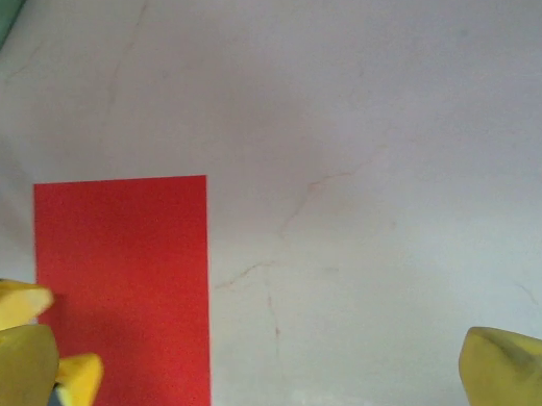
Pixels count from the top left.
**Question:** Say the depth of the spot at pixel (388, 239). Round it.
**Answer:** 0.18 meters

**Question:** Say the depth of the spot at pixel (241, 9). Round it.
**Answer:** 0.22 meters

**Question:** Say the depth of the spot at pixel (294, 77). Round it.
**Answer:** 0.20 meters

